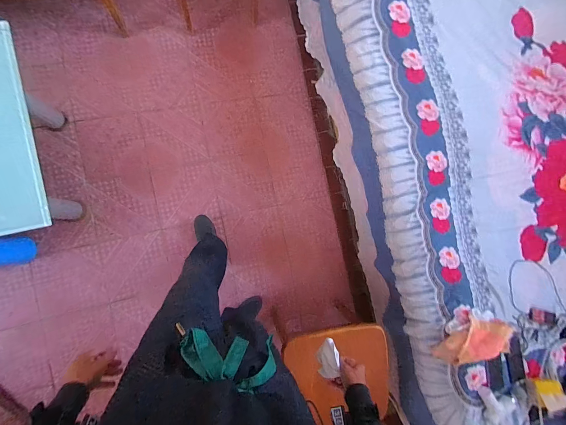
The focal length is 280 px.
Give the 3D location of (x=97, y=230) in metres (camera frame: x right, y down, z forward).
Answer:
(-0.897, 0.088, 1.362)

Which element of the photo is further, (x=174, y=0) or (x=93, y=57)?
(x=174, y=0)

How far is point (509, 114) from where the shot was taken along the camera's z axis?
4.054ft

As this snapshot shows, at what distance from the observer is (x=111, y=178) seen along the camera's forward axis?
1377 millimetres

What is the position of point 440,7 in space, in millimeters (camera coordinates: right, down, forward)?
(653, -850, 1168)

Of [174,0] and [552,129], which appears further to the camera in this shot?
[174,0]

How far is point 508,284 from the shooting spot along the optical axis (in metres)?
1.14

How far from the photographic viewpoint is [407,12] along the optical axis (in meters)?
1.14

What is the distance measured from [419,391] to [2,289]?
1841 mm

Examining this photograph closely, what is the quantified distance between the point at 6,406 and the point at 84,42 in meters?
1.67

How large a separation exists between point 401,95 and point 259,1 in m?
0.94

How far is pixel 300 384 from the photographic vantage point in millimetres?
1044

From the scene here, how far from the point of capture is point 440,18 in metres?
1.17

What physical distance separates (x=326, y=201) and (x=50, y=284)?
141.1 centimetres

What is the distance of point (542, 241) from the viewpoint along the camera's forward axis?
1217 millimetres

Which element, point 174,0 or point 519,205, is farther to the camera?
point 174,0

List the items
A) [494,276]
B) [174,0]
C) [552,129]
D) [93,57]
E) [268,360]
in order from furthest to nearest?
[174,0] → [93,57] → [552,129] → [494,276] → [268,360]

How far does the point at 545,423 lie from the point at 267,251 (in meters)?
1.27

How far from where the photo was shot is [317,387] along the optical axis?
1.05 meters

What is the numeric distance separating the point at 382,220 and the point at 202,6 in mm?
1401

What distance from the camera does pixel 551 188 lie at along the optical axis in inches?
49.63

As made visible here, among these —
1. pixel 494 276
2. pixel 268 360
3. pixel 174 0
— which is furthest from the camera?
pixel 174 0

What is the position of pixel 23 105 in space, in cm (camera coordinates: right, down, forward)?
(-88.1, -36.3, 95.7)
